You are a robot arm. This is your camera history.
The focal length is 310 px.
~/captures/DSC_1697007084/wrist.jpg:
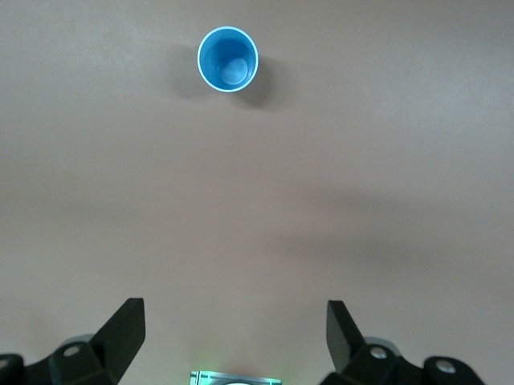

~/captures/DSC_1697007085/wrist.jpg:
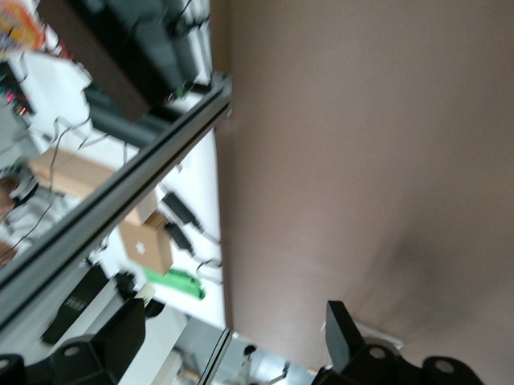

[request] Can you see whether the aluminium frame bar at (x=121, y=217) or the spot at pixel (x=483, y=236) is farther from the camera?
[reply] The spot at pixel (x=483, y=236)
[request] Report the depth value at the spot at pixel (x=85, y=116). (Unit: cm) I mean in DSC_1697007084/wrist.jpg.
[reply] 51.2 cm
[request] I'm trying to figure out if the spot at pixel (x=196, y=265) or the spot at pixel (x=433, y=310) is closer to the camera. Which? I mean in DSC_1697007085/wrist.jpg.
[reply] The spot at pixel (x=433, y=310)
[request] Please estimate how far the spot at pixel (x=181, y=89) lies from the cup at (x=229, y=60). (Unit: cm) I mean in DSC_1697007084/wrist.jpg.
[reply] 9.1 cm
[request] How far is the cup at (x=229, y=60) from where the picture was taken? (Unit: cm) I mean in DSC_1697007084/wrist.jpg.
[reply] 49.5 cm
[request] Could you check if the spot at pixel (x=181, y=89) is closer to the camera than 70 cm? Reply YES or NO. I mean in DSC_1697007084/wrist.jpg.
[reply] YES
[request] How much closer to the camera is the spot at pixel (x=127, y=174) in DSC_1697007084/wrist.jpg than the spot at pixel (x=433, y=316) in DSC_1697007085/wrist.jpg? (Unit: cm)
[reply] 27.2 cm
